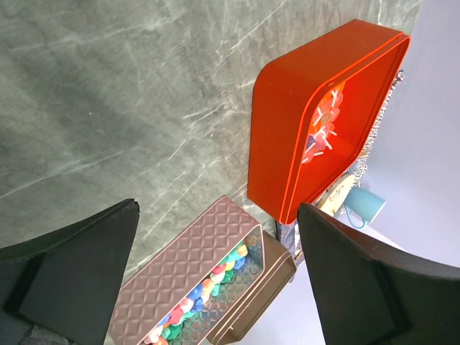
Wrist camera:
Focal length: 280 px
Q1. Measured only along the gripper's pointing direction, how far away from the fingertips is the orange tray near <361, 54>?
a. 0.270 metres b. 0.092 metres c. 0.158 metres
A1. c

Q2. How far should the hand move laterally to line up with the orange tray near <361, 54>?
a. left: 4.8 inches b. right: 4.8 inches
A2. b

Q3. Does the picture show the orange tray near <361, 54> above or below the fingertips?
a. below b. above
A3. b

